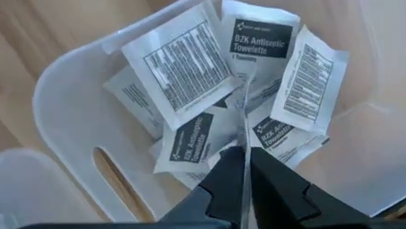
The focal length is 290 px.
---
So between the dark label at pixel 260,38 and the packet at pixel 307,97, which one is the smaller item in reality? the dark label
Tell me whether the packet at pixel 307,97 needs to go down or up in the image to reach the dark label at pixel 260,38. up
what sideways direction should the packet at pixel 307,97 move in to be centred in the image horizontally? left
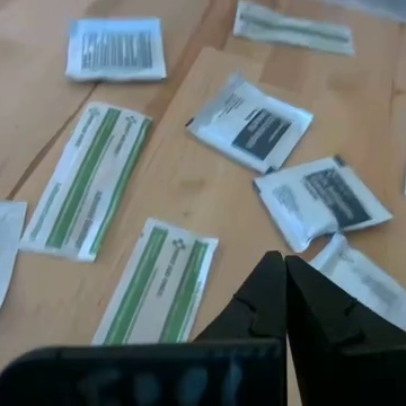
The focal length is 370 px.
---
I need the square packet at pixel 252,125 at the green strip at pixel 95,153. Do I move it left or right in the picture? left
